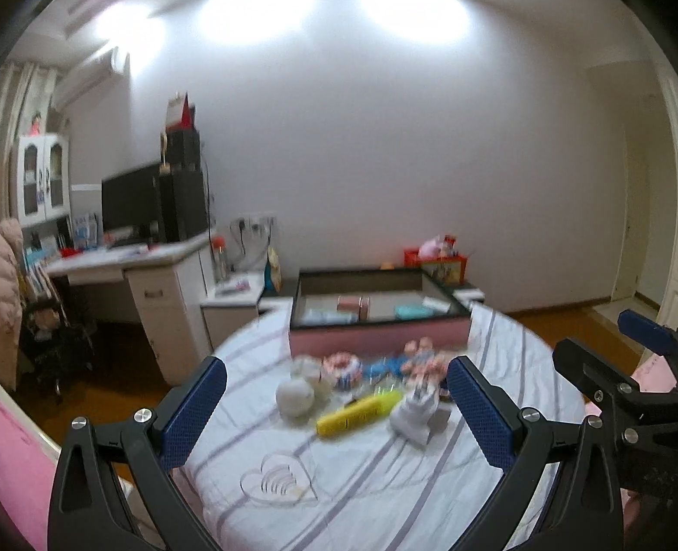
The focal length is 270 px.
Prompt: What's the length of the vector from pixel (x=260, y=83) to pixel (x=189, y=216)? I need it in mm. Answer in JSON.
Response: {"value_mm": 846}

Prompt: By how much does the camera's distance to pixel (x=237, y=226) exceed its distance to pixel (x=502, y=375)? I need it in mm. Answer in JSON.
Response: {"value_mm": 1124}

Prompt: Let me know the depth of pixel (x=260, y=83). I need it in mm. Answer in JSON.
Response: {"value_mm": 1170}

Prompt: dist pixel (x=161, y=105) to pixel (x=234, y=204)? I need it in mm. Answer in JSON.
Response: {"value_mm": 887}

